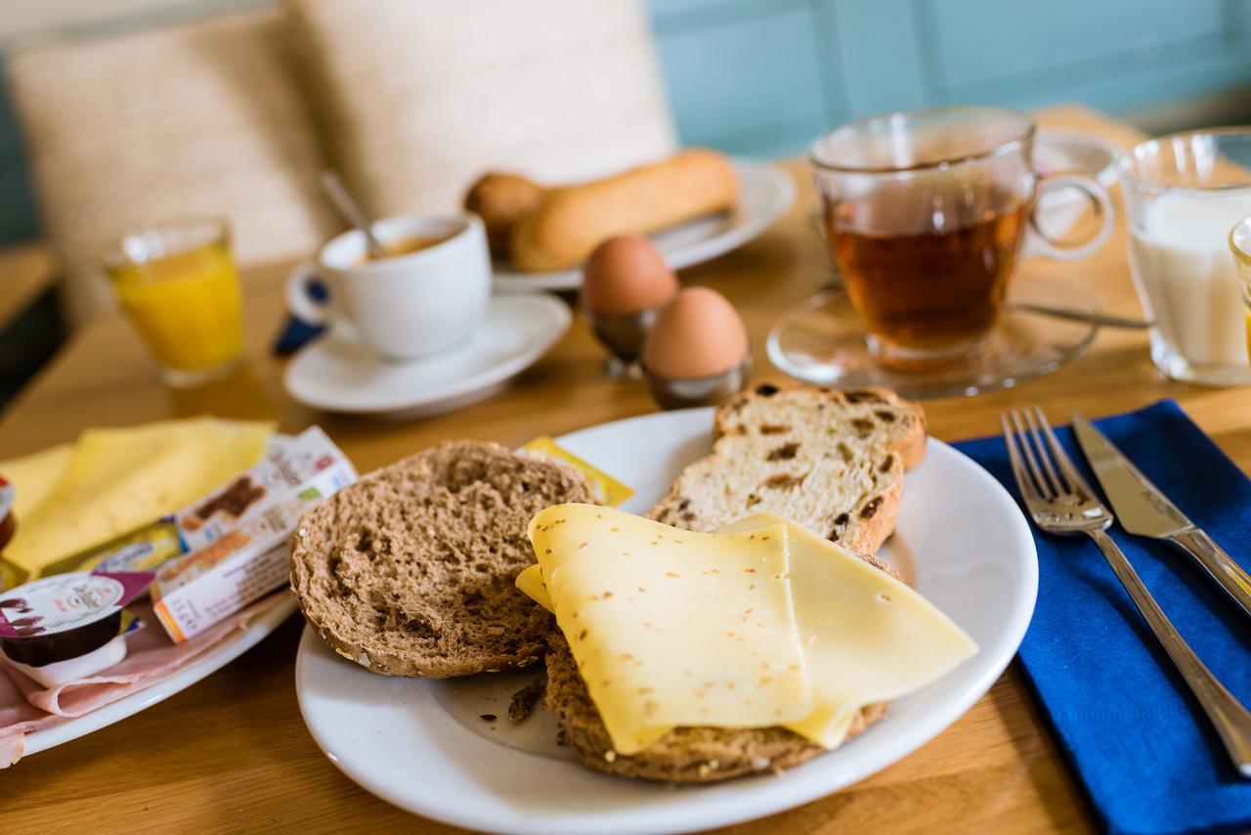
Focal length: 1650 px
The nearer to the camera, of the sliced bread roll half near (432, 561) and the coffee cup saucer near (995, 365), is the sliced bread roll half.
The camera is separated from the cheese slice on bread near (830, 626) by 479 mm.
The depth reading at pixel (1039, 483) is 570 mm.
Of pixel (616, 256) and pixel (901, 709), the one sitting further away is pixel (616, 256).
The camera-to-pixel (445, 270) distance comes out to 745 mm.
